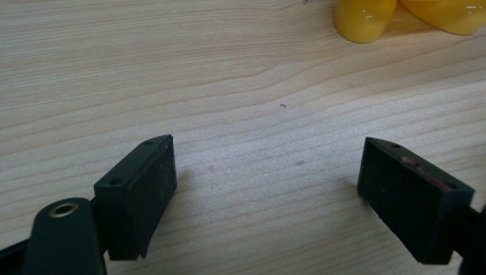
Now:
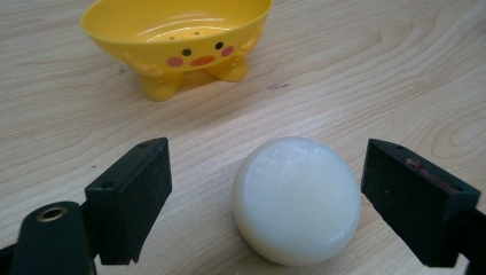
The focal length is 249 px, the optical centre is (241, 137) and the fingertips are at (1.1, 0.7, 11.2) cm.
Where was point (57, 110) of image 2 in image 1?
[235, 32]
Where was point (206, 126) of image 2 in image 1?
[429, 86]
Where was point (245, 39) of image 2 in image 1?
out of view
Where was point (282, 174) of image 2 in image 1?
out of view
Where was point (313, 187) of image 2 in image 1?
out of view
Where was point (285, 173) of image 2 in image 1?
out of view
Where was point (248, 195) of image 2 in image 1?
out of view
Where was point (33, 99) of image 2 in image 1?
[208, 15]
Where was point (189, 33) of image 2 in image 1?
out of view
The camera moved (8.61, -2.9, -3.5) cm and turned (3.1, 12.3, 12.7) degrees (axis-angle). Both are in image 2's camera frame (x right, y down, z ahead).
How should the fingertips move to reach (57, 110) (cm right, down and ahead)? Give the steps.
Same point in image 1: (235, 32)
Lens distortion: small
Without the rotation = (235, 32) rotated by (-3.1, -12.3, -12.7) degrees = (159, 54)
Shift in x = 159 - 57 = 102 px
Pixels from centre = 159 - 241 = -82 px
Depth = (focal length × move right - pixels from centre × move ahead) / shift = (249 × 8.61 - (-82) × (-3.5)) / 102 = (2143.89 - 287) / 102 = 1856.89 / 102 = 18.2 cm
Right of the camera = (x - centre x) × depth / focal length = (57 - 241) × 18.2 / 249 = -13.4 cm
Down from the camera = (y - centre y) × depth / focal length = (110 - 137) × 18.2 / 249 = -2.0 cm
From the fingertips = (right, down, depth) - fingertips = (-13.4, -2.0, 18.2) - (1.1, 0.7, 11.2) = (-14.5, -2.7, 7.0) cm
Between the fingers? no
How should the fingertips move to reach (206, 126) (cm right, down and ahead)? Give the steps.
Same point in image 1: (429, 86)
Lens distortion: small
Without the rotation = (429, 86) rotated by (-3.1, -12.3, -12.7) degrees = (343, 75)
Shift in x = 343 - 206 = 137 px
Pixels from centre = 343 - 241 = 102 px
Depth = (focal length × move right - pixels from centre × move ahead) / shift = (249 × 8.61 - 102 × (-3.5)) / 137 = (2143.89 - (-357)) / 137 = 2500.89 / 137 = 18.3 cm
Right of the camera = (x - centre x) × depth / focal length = (206 - 241) × 18.3 / 249 = -2.6 cm
Down from the camera = (y - centre y) × depth / focal length = (126 - 137) × 18.3 / 249 = -0.8 cm
From the fingertips = (right, down, depth) - fingertips = (-2.6, -0.8, 18.3) - (1.1, 0.7, 11.2) = (-3.7, -1.5, 7.1) cm
Between the fingers? no
